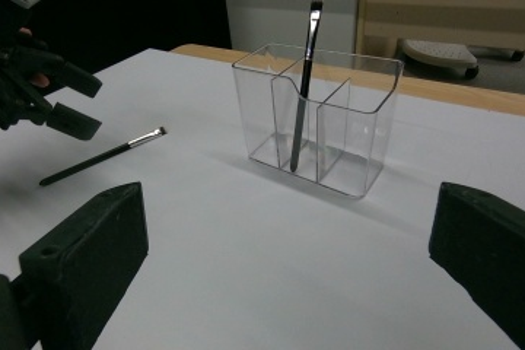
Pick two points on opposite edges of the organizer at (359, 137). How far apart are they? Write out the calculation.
True span ≈ 11.4 cm
Edge pixels: (296, 175), (321, 49)
Apparent span = √((321 − 296)² + (175 − 49)²) = 128 px
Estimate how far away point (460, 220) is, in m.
0.085
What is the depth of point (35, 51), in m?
0.307
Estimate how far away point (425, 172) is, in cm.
28.8
